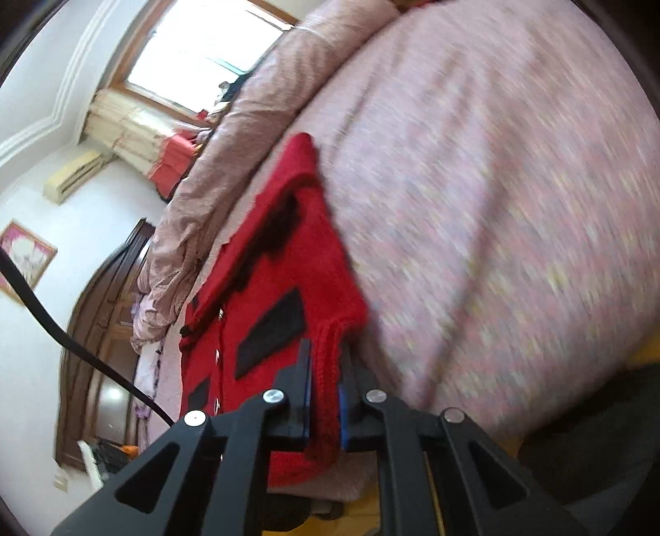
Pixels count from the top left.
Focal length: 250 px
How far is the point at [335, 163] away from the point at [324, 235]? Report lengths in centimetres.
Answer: 11.1 centimeters
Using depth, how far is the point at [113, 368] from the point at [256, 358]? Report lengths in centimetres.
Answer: 150.7 centimeters
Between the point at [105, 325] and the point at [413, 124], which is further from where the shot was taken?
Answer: The point at [105, 325]
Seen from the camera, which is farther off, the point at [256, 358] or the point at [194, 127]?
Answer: The point at [194, 127]
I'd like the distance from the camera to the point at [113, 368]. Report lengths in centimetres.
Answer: 106.7 centimeters
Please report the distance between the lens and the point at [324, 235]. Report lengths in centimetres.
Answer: 19.9 centimeters
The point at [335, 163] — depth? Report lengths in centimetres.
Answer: 25.7 centimeters
